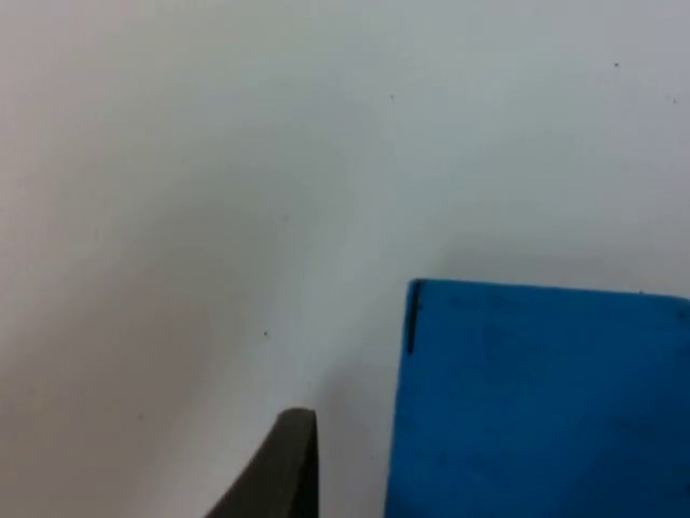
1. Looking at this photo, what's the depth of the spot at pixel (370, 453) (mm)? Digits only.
156
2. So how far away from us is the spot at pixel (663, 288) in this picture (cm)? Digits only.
16.6
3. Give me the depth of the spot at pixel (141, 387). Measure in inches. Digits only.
6.7
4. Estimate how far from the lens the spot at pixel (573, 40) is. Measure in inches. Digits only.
7.9
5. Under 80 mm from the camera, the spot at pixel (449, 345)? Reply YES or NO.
NO
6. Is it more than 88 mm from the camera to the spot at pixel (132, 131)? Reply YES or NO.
YES
